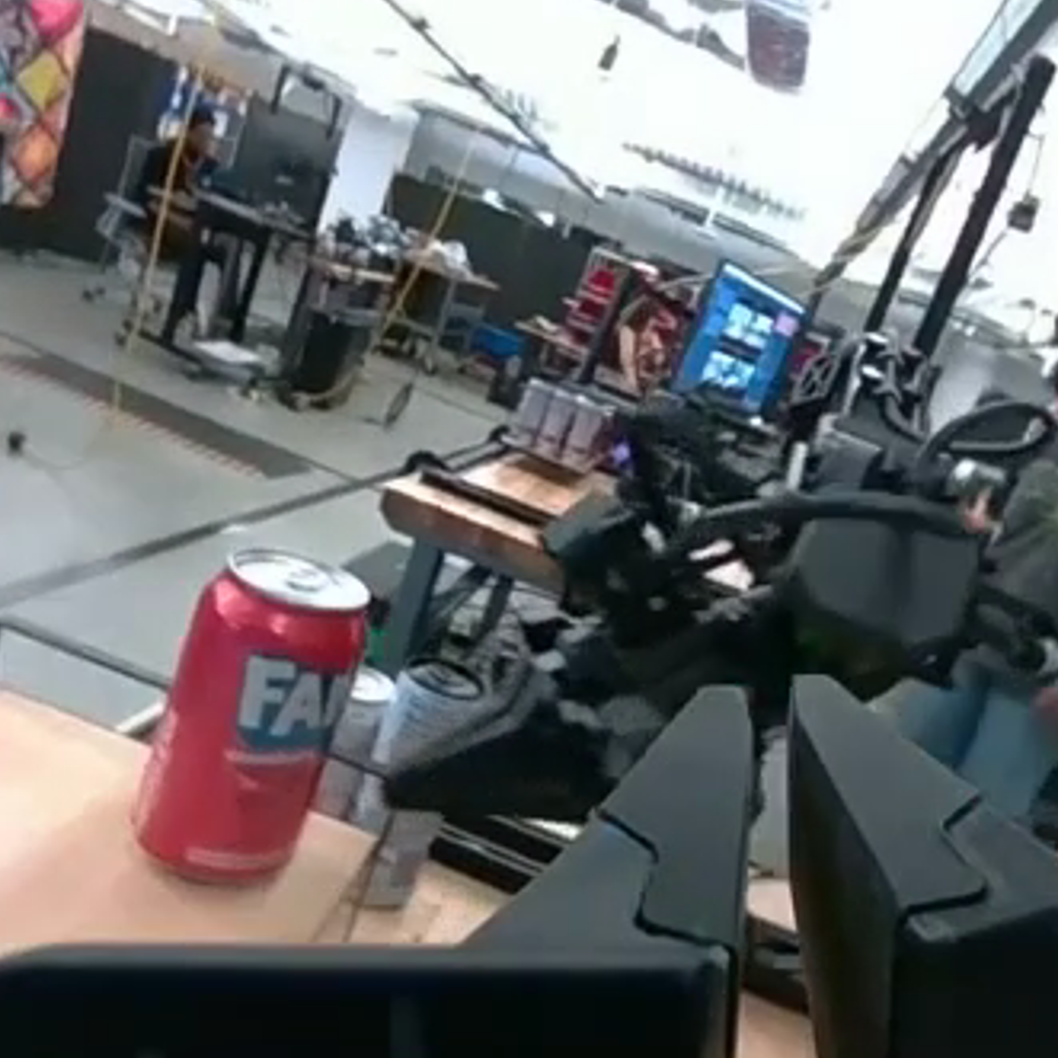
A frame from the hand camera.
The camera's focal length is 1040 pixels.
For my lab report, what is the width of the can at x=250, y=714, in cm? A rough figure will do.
6 cm.
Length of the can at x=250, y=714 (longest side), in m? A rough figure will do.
0.13 m.
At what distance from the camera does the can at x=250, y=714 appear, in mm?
384 mm.
